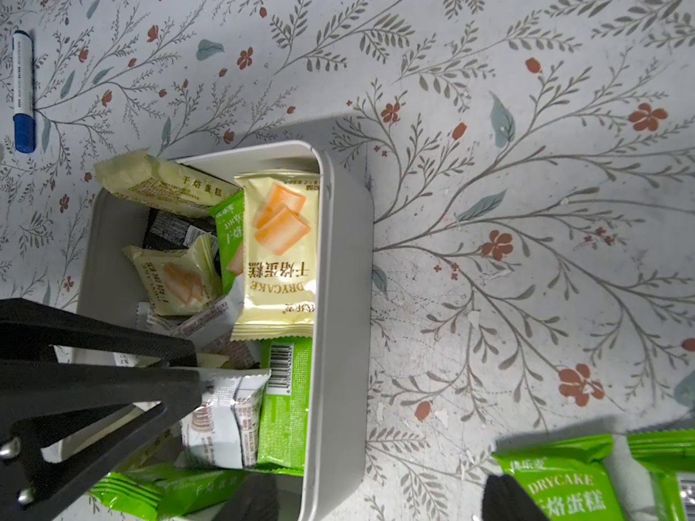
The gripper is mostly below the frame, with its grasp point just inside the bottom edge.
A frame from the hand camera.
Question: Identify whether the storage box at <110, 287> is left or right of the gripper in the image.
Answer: left

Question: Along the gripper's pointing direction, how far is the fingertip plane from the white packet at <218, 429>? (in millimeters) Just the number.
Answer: 81

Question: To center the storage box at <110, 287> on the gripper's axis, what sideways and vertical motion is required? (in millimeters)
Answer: left by 196, down by 37

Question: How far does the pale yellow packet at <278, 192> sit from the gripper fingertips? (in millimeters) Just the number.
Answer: 144

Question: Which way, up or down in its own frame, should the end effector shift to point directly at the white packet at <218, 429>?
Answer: down

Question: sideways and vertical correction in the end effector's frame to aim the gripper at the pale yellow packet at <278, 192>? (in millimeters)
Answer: left by 55, up by 39

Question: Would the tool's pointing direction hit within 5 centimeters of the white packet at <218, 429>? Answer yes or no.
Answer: No

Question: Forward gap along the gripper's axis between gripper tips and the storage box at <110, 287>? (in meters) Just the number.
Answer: 0.173

